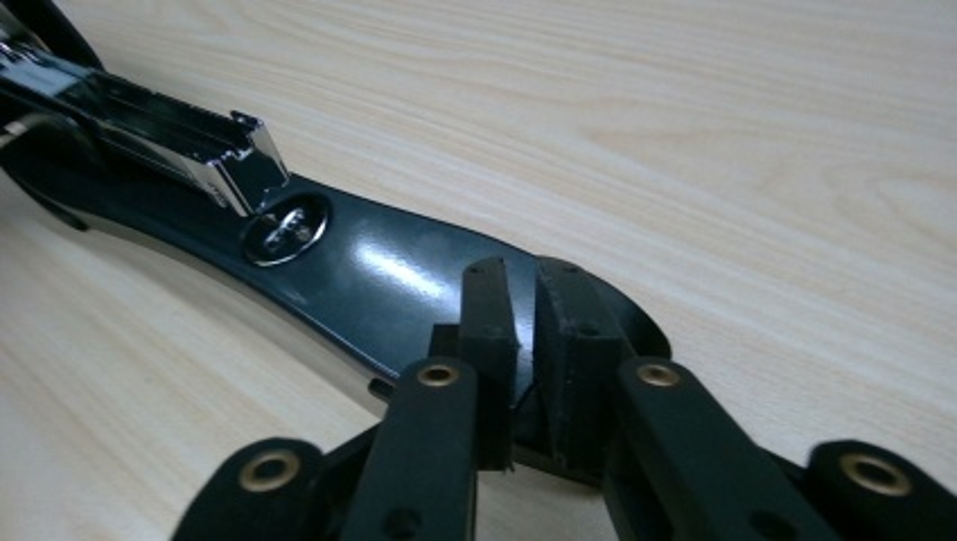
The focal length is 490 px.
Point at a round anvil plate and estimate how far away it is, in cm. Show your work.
Position in the image: (285, 226)
Endpoints: (246, 255), (325, 207)
Size in pixels = sqrt((325 - 246)**2 + (255 - 207)**2) = 92 px
True size ~ 2.5 cm
Depth = focal length * true size / size in pixels = 490 * 2.5 / 92 = 13.3 cm
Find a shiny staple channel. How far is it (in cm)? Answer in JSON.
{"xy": [170, 125], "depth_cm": 13.0}
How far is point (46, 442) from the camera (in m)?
0.125
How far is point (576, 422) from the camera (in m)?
0.073
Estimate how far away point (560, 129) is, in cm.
17.8
